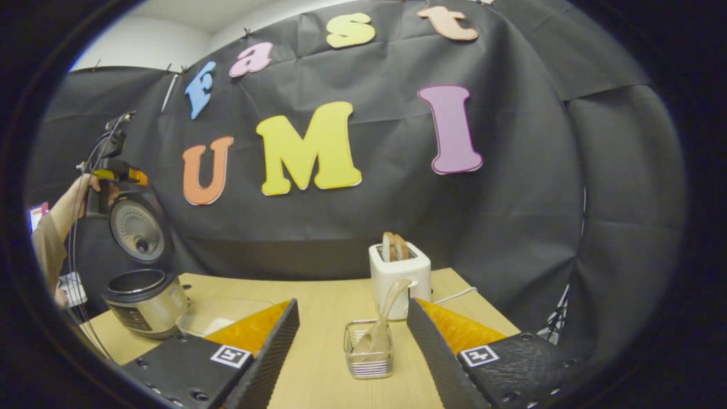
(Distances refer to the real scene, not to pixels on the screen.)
Estimate the distance that separates pixel (306, 255) and pixel (201, 152).
Answer: 66.0 centimetres
What's the camera depth reading for pixel (462, 258)?
Answer: 68.2 centimetres
Of pixel (213, 112) and pixel (513, 138), which one is farther from the camera?
Answer: pixel (213, 112)
How far do you reckon pixel (462, 258) is from pixel (513, 138)?
Answer: 46.2 centimetres
